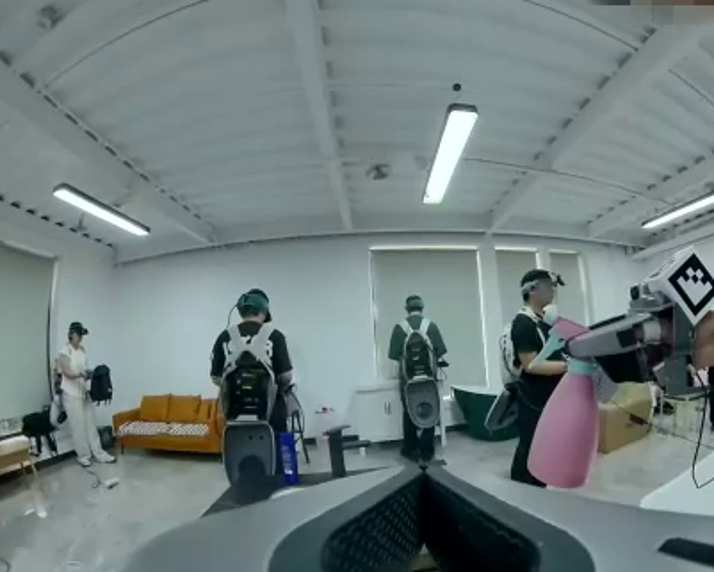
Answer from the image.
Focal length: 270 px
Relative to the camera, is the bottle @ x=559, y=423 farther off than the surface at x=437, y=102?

no

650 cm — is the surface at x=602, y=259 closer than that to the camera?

yes

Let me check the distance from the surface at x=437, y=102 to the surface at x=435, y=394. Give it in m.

~2.608 m

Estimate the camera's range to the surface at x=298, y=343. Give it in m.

~3.618 m

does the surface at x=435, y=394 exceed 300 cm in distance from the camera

no

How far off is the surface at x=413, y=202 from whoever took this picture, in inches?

~131.2 in

